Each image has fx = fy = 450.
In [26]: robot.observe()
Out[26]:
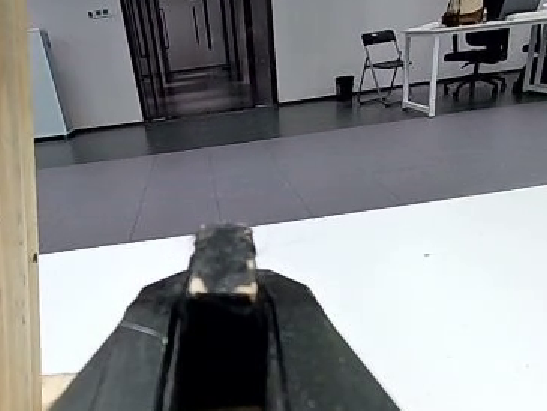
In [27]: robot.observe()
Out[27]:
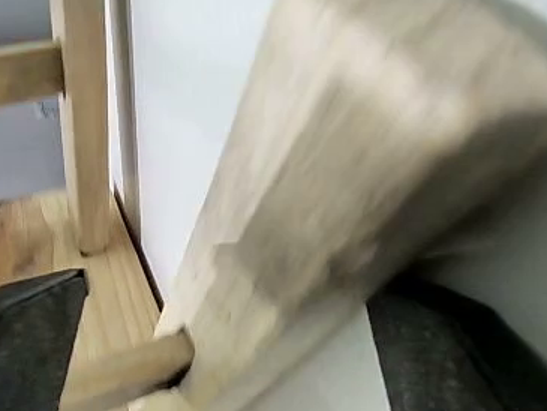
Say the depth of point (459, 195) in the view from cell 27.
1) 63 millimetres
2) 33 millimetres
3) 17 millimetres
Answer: 1
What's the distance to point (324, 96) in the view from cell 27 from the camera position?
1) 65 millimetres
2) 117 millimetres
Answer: 1
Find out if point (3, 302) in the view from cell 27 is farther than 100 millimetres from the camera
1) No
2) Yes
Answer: 1
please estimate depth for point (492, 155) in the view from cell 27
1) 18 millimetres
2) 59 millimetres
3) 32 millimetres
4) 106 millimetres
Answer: 2
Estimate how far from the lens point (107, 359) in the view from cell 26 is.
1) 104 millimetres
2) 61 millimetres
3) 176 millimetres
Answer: 2
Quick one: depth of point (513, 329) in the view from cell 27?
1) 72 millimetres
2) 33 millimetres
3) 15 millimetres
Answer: 1
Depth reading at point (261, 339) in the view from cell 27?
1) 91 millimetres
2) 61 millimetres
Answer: 1
